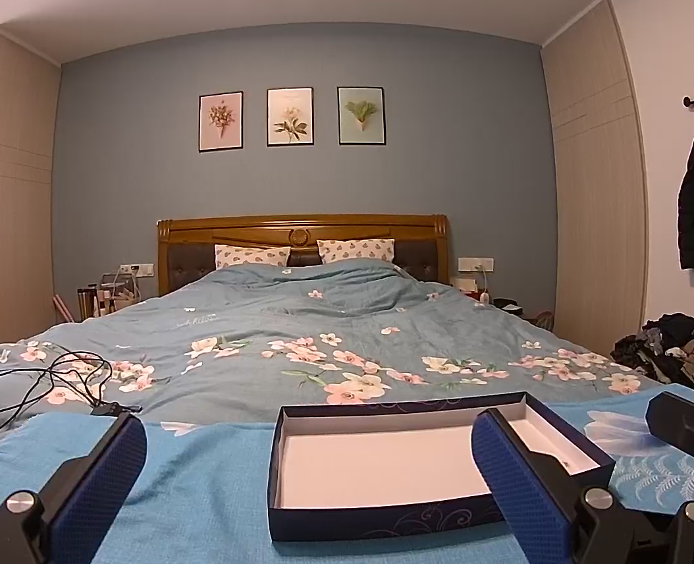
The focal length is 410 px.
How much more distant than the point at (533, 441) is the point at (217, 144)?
6.6 feet.

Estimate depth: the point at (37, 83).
6.5 feet.

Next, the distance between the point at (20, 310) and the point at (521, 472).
9.5 feet.

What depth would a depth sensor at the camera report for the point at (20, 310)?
6.6 feet.

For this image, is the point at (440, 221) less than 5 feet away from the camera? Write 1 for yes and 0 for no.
0

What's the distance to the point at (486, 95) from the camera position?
8.1 feet.

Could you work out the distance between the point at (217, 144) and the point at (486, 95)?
6.0 feet.

